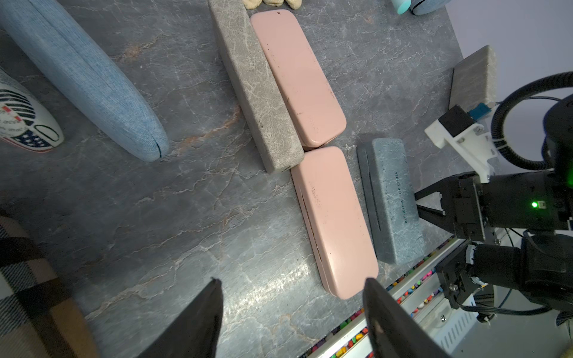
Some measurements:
Work out how far left or right the plaid case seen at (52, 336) is from the claw.
left by 5.7 in
Homework: in the wrist camera image, how far above or below the gripper axis is the plaid case?
down by 1.9 in
How far should I advance the hand so its fingertips are level with the plaid case?
0.2 in
